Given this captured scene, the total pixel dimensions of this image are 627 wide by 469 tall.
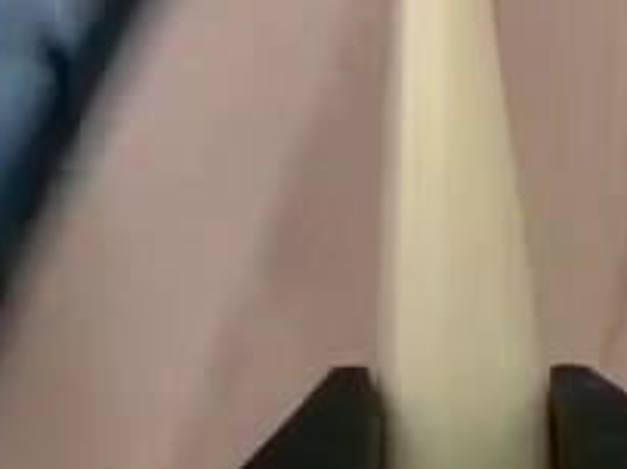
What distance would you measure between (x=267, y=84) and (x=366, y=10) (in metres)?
0.027

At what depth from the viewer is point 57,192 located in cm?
21.1

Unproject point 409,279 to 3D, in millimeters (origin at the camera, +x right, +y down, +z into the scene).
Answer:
(10, 5, 106)

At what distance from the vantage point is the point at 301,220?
0.197 m

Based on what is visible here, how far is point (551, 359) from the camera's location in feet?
0.576

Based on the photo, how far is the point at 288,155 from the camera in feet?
0.671

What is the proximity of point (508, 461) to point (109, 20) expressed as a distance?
166 mm

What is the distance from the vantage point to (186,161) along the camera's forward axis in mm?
209

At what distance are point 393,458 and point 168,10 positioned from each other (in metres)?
0.155

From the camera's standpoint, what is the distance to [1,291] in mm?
200

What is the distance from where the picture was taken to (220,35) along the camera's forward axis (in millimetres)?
222

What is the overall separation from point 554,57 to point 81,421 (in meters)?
0.118

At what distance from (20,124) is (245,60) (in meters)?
0.051

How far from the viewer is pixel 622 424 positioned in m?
0.087

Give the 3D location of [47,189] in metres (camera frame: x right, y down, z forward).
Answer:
(-0.055, -0.009, 0.212)

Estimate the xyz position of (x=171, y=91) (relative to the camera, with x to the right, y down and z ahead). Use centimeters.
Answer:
(-3.0, -3.1, 21.8)

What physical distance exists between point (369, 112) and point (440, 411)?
0.379 feet

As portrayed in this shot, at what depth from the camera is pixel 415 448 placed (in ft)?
0.319
